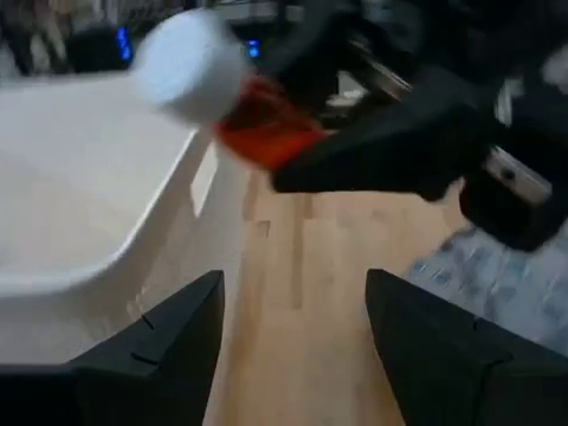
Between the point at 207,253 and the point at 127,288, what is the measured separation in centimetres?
12.8

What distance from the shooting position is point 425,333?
76 millimetres

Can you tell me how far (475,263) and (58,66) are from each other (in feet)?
16.167

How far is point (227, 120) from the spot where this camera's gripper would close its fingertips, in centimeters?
6.0

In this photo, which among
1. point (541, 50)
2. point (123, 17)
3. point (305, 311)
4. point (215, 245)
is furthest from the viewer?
point (123, 17)

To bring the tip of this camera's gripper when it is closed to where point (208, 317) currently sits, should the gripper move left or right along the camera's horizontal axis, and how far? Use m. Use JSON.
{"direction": "left", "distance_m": 0.020}

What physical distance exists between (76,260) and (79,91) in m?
0.213

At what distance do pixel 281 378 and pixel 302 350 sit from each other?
0.108 feet

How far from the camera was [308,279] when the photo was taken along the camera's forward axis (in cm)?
42.5

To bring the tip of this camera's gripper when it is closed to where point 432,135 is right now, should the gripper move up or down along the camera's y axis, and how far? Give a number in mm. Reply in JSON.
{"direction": "up", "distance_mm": 49}

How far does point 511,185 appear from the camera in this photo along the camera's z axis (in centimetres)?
15.0

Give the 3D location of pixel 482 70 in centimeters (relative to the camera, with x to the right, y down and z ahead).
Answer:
(8.2, -5.9, 16.4)

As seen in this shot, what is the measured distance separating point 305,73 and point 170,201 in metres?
0.094

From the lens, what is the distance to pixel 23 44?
3815 mm

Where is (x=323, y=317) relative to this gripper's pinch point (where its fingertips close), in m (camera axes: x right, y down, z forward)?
(0.035, 0.083, 0.270)

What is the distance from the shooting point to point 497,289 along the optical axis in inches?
10.58

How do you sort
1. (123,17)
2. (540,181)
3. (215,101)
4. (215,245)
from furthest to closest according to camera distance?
(123,17), (215,245), (540,181), (215,101)

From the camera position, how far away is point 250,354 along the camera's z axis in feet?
1.148

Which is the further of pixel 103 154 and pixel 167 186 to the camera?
pixel 103 154

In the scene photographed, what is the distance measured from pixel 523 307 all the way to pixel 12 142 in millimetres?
506

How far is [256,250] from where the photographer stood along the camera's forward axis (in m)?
0.470

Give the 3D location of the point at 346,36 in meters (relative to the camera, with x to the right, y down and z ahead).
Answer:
(0.030, -0.085, 0.187)

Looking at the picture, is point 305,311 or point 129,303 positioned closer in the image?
point 129,303

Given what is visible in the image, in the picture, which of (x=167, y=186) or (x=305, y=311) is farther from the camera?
(x=305, y=311)

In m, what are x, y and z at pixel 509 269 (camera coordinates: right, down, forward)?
(0.159, 0.040, 0.278)

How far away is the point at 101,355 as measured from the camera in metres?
0.058

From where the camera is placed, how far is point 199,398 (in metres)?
0.078
